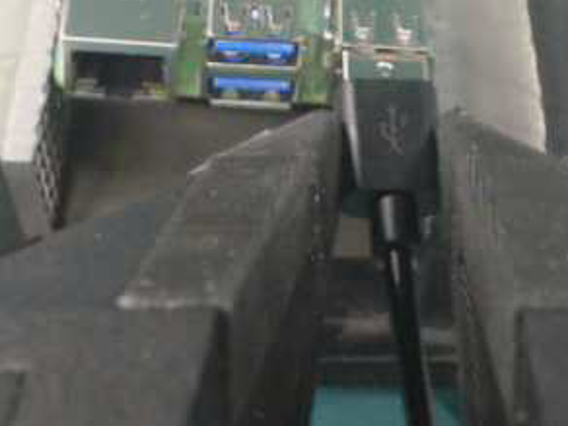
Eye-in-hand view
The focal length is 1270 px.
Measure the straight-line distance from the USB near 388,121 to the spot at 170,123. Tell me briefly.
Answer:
It comes to 0.034m.
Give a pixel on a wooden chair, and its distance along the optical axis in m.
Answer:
This image doesn't seem to have a wooden chair in it.
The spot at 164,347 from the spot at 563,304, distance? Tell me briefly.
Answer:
Around 0.028m, point to point.
